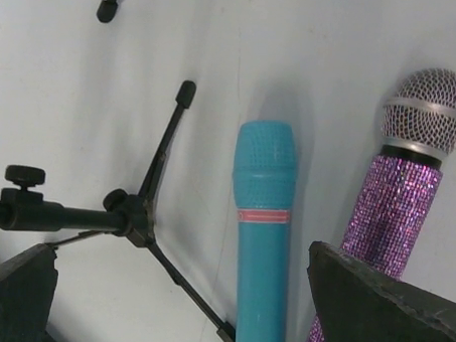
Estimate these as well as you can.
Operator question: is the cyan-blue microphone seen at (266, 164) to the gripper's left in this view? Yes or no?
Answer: no
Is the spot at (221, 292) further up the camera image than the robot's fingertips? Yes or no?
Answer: no
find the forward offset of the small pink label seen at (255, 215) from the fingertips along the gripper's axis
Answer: ~9.7 centimetres
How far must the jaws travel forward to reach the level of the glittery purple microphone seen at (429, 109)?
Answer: ~11.3 centimetres
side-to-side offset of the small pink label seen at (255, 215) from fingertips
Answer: 4.9 centimetres right
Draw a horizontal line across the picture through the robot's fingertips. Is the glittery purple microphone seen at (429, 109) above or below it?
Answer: above
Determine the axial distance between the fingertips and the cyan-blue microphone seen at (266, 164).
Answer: ~12.1 centimetres
